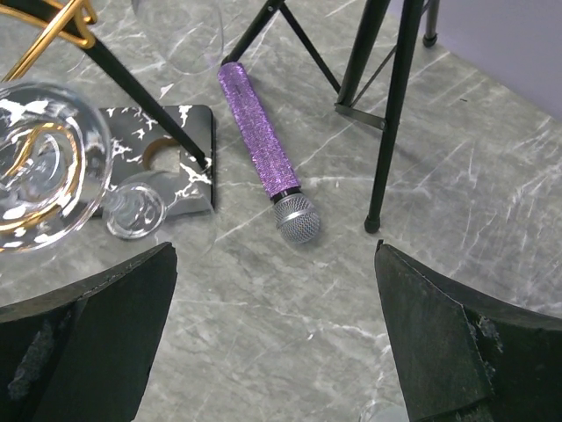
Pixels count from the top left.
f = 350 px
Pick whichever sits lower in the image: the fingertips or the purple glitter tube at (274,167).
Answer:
In the image, the fingertips appear lower than the purple glitter tube at (274,167).
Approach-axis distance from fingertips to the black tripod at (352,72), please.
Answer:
It's 26.3 centimetres.
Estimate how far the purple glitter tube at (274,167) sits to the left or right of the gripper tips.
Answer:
Approximately 1.2 centimetres to the left.
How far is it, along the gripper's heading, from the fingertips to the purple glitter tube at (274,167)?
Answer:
Still 21.4 centimetres.
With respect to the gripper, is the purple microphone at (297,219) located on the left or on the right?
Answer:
Right, as far as I can tell.
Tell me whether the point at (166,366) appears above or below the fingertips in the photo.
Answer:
In the photo, the point at (166,366) is below the fingertips.
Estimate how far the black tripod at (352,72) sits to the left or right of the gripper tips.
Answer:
7.2 centimetres to the right.
